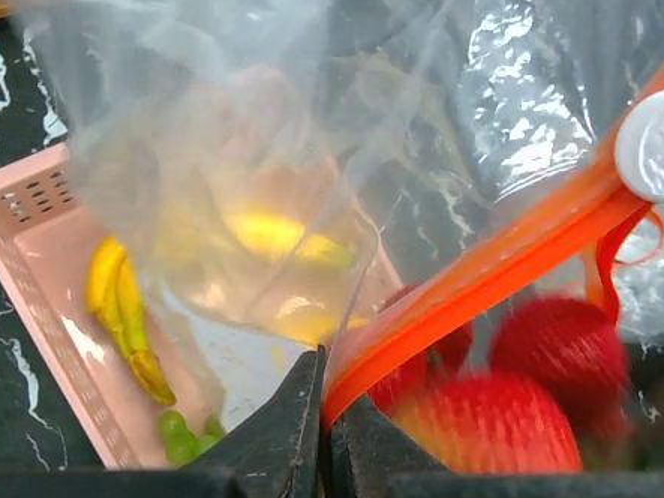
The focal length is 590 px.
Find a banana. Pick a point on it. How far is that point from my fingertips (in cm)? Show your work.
Where the fingertips would meet: pixel (325, 364), depth ≈ 14.9 cm
Banana: pixel (144, 363), depth ≈ 36.2 cm
Forward = object depth - fingertip depth = 36.2 - 14.9 = 21.3 cm
Right of the fingertips ≈ -11.4 cm
Down from the fingertips ≈ 2.7 cm
Distance = √(forward² + right² + down²) = √(21.3² + (-11.4)² + 2.7²) = 24.3 cm
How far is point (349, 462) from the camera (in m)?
0.080
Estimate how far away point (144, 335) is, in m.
0.373
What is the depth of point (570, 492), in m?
0.033
